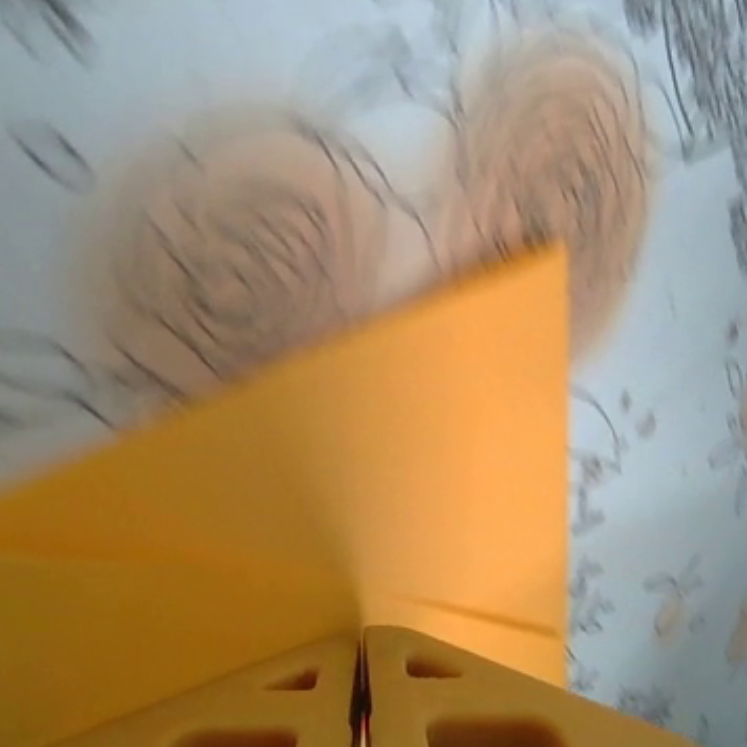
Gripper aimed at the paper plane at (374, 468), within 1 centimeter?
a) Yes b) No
b
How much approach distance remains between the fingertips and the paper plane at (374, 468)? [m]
0.005 meters
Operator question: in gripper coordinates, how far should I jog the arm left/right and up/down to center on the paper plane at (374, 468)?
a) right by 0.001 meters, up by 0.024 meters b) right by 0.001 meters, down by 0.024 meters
a
